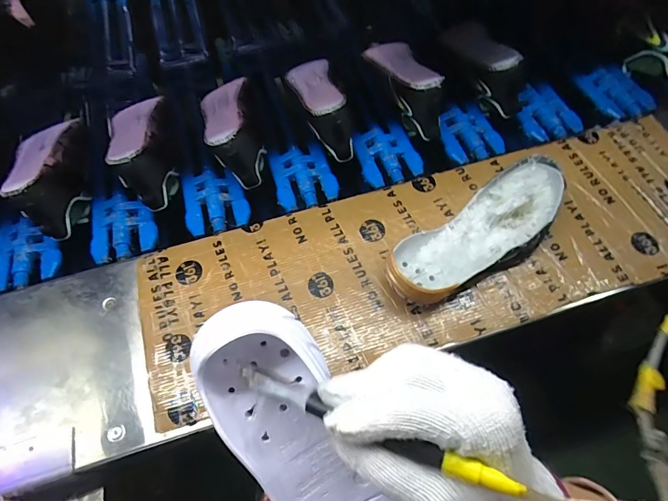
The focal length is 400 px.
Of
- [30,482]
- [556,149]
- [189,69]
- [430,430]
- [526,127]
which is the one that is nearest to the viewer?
[430,430]

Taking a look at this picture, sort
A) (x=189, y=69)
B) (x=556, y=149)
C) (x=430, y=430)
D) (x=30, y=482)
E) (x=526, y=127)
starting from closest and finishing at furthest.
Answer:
(x=430, y=430), (x=30, y=482), (x=556, y=149), (x=526, y=127), (x=189, y=69)

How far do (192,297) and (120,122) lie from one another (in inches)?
12.82

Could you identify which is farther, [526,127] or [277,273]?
[526,127]

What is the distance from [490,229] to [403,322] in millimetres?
162

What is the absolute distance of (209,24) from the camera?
107.4cm

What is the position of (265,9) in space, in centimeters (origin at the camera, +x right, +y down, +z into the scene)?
(-13.9, -49.0, 81.0)

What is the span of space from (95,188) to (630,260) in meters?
0.771

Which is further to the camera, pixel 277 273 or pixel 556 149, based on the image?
pixel 556 149

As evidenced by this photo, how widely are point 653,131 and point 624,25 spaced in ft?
0.882

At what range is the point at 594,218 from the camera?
0.534 m

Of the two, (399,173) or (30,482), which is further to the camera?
(399,173)

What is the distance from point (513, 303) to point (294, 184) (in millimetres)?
354

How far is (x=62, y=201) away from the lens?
1.807ft

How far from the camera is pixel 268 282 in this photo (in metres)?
0.504

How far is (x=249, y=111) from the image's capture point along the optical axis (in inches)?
24.78

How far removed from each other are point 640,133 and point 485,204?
30.5cm

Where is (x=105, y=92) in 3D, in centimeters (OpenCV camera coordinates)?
(-41.2, -28.4, 71.8)

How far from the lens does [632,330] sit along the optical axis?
36.72 inches

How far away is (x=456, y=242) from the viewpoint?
1.594 feet

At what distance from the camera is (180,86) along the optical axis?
72.2 cm

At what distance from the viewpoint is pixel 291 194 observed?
614mm

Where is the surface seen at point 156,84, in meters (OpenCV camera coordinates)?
(-0.323, -0.302, 0.725)
